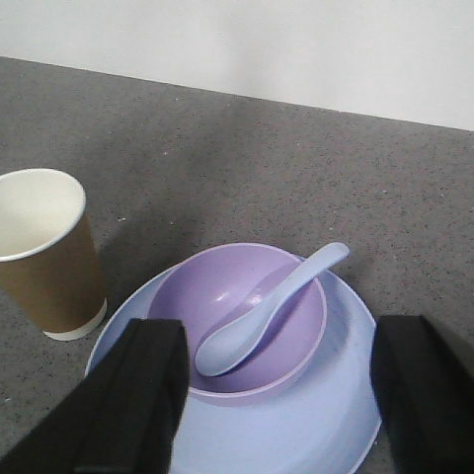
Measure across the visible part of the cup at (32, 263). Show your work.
Actual size ≈ 14.1 cm
Opposite edges: (12, 171), (49, 337)
Size in the image = √((49 - 12)² + (337 - 171)²) = 170 px
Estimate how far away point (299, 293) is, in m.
0.39
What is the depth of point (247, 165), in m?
0.58
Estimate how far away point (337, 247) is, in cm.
38.0
